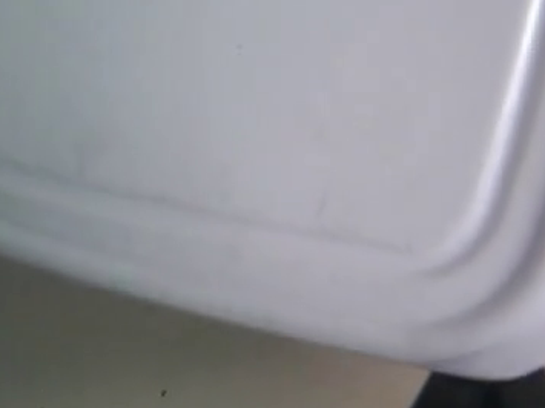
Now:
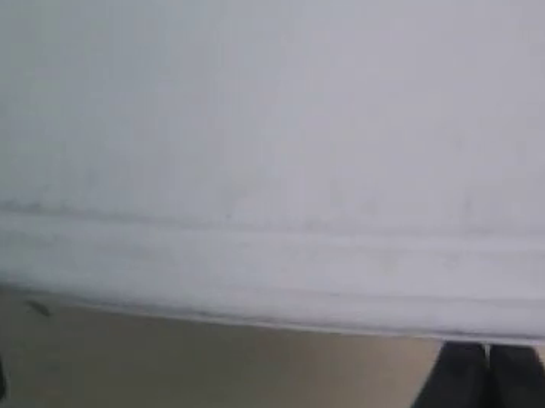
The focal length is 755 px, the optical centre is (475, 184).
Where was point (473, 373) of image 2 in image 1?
on the gripper
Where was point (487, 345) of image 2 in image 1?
on the gripper
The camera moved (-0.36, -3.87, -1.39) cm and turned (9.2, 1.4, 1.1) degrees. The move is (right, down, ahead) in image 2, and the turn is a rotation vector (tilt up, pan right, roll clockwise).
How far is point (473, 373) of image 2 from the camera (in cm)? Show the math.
Match in image 1: it moves with the camera, so can't triangulate
Depth: about 10.2 cm
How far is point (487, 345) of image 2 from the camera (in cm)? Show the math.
Match in image 1: it moves with the camera, so can't triangulate
Depth: about 11.3 cm
